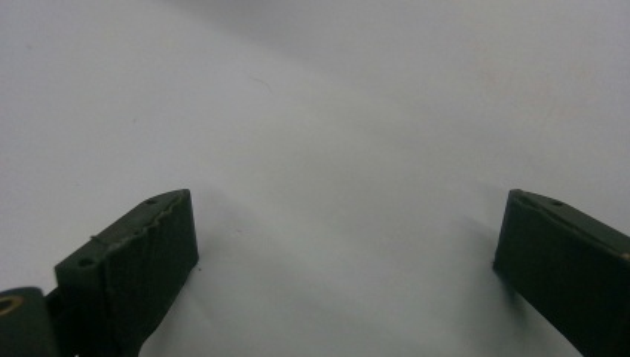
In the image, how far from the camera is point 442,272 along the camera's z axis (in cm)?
9.7

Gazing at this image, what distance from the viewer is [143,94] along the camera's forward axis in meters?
0.128

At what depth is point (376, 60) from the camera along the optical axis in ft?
0.452

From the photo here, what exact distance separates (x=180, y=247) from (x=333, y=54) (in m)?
0.102

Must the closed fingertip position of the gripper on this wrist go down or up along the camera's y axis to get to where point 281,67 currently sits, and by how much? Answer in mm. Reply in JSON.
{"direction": "up", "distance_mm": 53}

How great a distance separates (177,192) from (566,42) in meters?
0.174

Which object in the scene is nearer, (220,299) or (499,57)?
(220,299)

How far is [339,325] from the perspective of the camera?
91 millimetres

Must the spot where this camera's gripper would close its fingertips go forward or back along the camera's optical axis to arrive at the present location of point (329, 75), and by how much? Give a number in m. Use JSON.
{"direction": "forward", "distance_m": 0.021}

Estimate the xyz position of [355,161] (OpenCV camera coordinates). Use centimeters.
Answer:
(1.5, -0.6, 11.5)

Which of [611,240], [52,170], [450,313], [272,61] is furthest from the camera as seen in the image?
[272,61]

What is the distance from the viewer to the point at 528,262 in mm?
75

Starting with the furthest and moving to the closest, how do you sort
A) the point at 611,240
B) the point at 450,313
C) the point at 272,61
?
the point at 272,61 → the point at 450,313 → the point at 611,240

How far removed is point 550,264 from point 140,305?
0.283 feet

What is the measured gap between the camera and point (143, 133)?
0.120m

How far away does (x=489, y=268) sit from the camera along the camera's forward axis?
9.8 cm

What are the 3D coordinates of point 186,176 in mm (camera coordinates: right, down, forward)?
(-44, -1, 112)

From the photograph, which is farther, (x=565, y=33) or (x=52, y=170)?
(x=565, y=33)

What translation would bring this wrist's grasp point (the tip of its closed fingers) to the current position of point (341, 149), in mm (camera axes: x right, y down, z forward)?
(1, -17, 5)

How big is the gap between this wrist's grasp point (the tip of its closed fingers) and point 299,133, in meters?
0.028

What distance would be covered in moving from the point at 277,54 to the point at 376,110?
5.0 cm

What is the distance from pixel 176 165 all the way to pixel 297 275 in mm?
58

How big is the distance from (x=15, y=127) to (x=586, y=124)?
21.7 centimetres

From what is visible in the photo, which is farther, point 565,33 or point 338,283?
point 565,33

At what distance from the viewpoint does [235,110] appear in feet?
0.409

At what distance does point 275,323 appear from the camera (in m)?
0.091

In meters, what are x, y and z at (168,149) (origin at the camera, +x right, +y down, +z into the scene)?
(-0.053, -0.010, 0.116)
